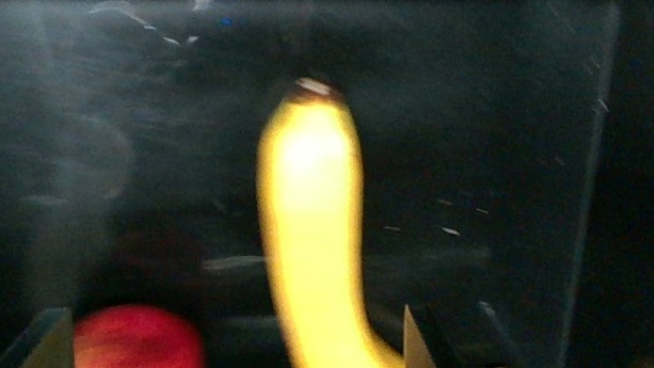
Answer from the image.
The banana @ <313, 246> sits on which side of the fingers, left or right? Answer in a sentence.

To line up with the banana @ <313, 246>, the gripper must shift right.

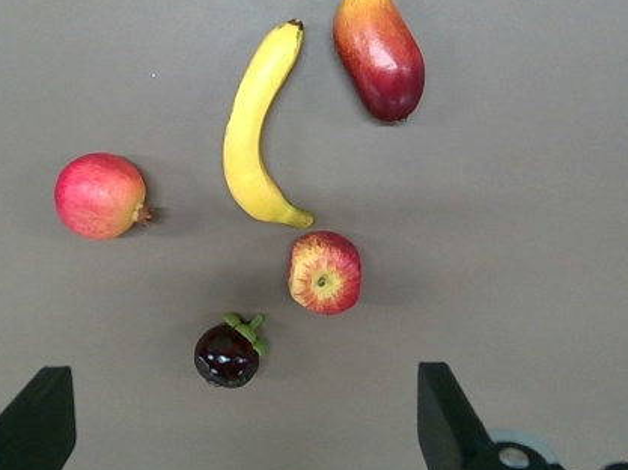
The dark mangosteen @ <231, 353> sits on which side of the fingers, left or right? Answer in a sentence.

To line up with the dark mangosteen @ <231, 353>, the gripper must shift left.

